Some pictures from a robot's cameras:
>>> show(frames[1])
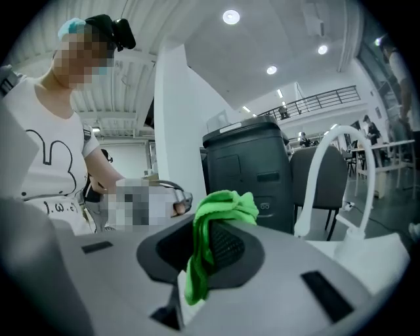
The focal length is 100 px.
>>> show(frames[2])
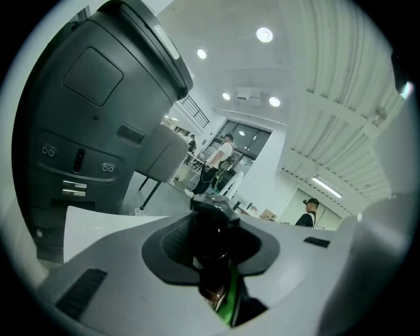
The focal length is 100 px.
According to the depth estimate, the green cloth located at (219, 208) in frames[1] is 8.6 centimeters from the camera.
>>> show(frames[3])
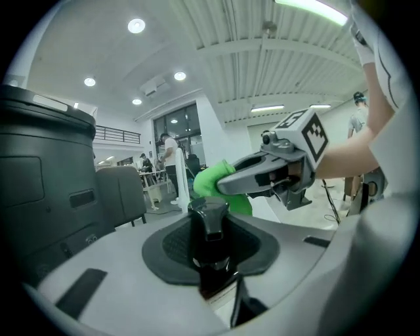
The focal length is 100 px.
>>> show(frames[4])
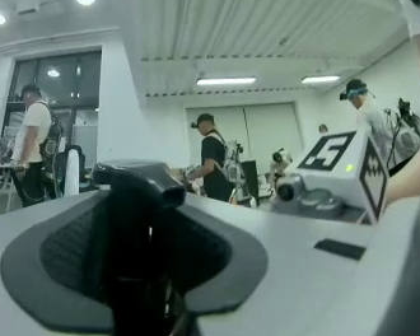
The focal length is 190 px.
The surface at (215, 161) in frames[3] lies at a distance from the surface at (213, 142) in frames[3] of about 94.5 centimeters.
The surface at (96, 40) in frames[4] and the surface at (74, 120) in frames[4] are 244.4 centimeters apart.
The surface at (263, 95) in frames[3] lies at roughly 251.0 centimeters from the camera.
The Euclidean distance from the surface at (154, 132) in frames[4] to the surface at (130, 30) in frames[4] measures 310.5 centimeters.
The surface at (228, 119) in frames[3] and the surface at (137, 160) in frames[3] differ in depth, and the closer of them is the surface at (228, 119) in frames[3].
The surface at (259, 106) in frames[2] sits 421.1 centimeters from the camera.
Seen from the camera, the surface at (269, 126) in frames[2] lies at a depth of 448.4 centimeters.
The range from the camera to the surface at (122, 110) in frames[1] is 179.6 centimeters.
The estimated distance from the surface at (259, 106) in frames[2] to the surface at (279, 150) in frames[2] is 235.4 centimeters.
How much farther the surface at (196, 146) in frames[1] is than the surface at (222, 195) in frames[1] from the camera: 55.6 centimeters.
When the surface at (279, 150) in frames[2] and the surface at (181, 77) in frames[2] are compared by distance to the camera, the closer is the surface at (181, 77) in frames[2].
